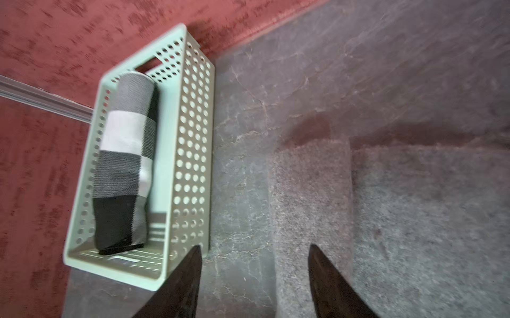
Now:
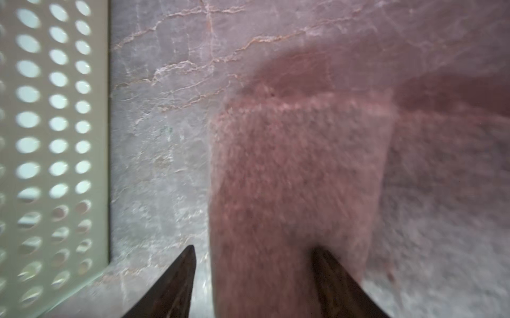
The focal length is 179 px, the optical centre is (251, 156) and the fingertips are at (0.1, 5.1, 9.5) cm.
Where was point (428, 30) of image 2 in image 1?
[384, 102]
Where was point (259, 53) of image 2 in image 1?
[292, 123]
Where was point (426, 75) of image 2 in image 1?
[388, 125]
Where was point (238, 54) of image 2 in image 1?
[280, 125]
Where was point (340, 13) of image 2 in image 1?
[334, 99]
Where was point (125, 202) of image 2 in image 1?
[219, 211]
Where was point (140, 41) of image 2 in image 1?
[228, 123]
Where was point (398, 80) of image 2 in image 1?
[372, 129]
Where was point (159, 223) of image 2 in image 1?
[239, 223]
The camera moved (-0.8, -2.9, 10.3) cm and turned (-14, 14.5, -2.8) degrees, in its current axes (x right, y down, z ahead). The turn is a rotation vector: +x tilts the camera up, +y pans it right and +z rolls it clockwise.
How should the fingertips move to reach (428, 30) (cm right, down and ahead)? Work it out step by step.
Match in image 1: (384, 102)
Lens distortion: small
With the camera's turn undone = (384, 102) rotated by (14, -14.5, 2.8) degrees = (336, 67)
Parallax in x = 336 − 428 = -92 px
Pixels from centre = 336 − 251 = 85 px
Depth = (focal length × move right − pixels from centre × move ahead) ÷ parallax = (179 × (-0.8) − 85 × 10.3) ÷ (-92) = (-143.2 − 875.5) ÷ (-92) = -1018.7 ÷ (-92) = 11.1 cm
Right of the camera ≈ 11.0 cm
Down from the camera ≈ -7.3 cm
From the fingertips = (right, down, depth) − fingertips = (11.0, -7.3, 11.1) − (0.1, 5.1, 9.5) = (10.9, -12.4, 1.6) cm
Would closing now pinch that exact spot? no
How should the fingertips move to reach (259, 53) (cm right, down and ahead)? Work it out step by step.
Match in image 1: (292, 123)
Lens distortion: small
With the camera's turn undone = (292, 123) rotated by (14, -14.5, 2.8) degrees = (250, 77)
Parallax in y = 77 − 53 = 24 px
Pixels from centre = 77 − 156 = -79 px
Depth = (focal length × move down − pixels from centre × move ahead) ÷ parallax = (179 × (-2.9) − (-79) × 10.3) ÷ 24 = (-519.1 − (-813.7)) ÷ 24 = 294.6 ÷ 24 = 12.3 cm
Right of the camera ≈ 0.6 cm
Down from the camera ≈ -6.6 cm
From the fingertips = (right, down, depth) − fingertips = (0.6, -6.6, 12.3) − (0.1, 5.1, 9.5) = (0.5, -11.7, 2.8) cm
Would closing now pinch that exact spot? no
